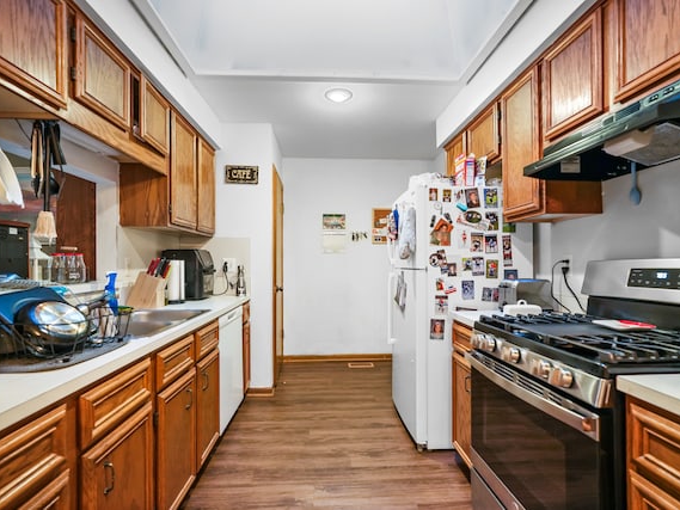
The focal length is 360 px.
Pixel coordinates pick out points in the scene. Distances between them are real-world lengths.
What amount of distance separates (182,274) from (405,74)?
2029 millimetres

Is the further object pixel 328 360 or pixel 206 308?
pixel 328 360

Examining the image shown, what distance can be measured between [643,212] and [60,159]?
7.86 ft

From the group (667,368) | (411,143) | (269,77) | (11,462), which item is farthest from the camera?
(411,143)

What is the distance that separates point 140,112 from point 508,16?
1.88m

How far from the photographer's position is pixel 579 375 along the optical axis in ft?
3.31

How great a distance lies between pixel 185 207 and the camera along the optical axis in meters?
2.47

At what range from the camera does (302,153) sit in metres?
4.02

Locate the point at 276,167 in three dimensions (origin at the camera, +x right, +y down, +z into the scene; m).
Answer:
(-0.62, -0.86, 3.54)

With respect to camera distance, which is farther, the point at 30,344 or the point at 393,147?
the point at 393,147

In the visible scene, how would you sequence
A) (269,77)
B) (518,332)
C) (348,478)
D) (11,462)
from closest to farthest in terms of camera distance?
(11,462) < (518,332) < (348,478) < (269,77)

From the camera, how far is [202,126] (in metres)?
2.63

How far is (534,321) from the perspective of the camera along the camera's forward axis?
153 centimetres

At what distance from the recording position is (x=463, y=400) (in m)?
1.94

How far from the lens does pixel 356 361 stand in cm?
412

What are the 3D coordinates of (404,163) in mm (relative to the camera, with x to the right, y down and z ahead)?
(761, -1089, 4292)

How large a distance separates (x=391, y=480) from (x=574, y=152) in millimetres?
1755

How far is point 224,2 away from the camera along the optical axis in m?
2.01

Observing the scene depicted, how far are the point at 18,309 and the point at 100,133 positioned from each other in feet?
2.69

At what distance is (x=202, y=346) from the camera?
1875mm

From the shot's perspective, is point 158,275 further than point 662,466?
Yes

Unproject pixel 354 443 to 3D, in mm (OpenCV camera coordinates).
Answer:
(89, 1185, 2270)

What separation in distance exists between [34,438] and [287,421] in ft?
6.57
